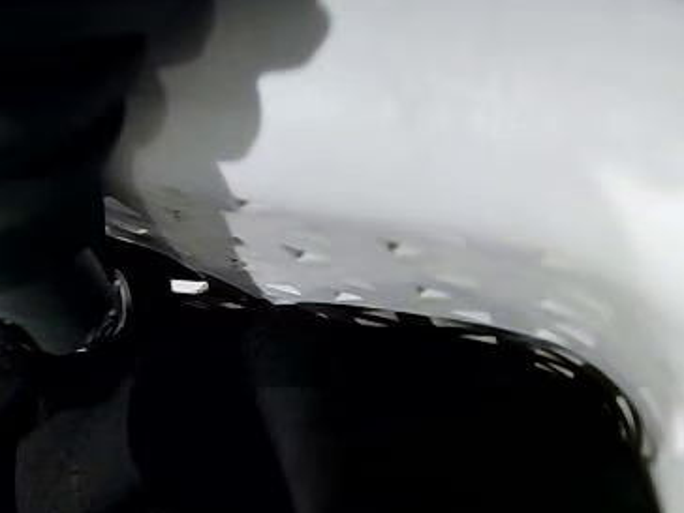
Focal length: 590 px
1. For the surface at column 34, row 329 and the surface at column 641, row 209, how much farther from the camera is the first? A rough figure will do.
Approximately 33mm
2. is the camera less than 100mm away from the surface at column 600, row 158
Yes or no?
Yes
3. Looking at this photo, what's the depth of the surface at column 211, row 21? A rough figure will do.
Approximately 69mm
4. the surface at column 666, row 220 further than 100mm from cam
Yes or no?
No
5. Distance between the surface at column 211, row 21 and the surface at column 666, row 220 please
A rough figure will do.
Approximately 54mm
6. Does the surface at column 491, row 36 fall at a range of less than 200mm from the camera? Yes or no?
Yes
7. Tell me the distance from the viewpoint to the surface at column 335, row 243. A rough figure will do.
Approximately 86mm
